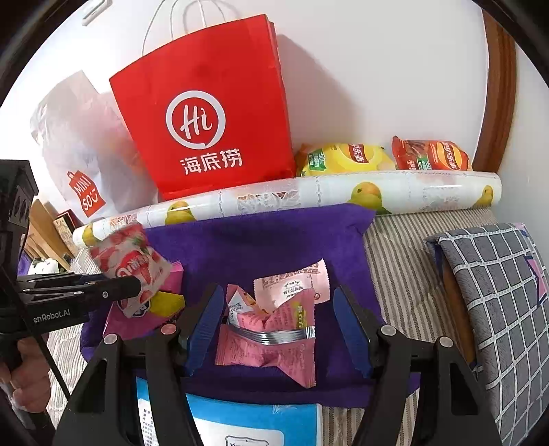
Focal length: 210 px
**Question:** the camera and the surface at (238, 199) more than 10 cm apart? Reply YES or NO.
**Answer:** YES

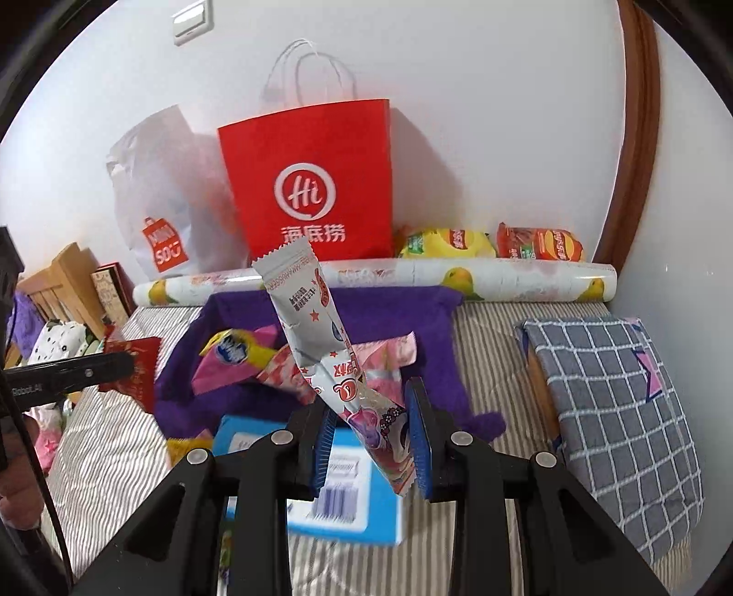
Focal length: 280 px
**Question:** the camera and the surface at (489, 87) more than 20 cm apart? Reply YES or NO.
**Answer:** YES

